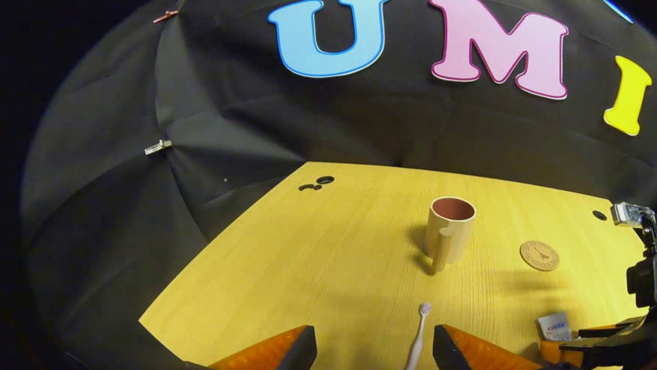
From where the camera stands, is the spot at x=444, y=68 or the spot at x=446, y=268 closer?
The spot at x=446, y=268

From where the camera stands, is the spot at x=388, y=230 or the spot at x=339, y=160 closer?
The spot at x=388, y=230

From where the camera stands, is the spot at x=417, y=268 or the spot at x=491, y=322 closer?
The spot at x=491, y=322

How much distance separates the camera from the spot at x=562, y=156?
17.3 in

